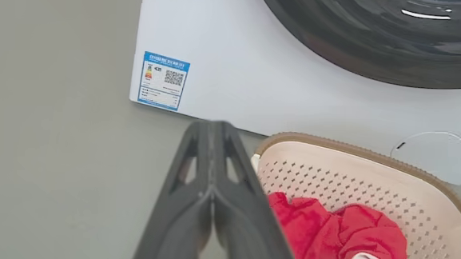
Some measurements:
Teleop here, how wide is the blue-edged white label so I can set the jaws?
2.5 in.
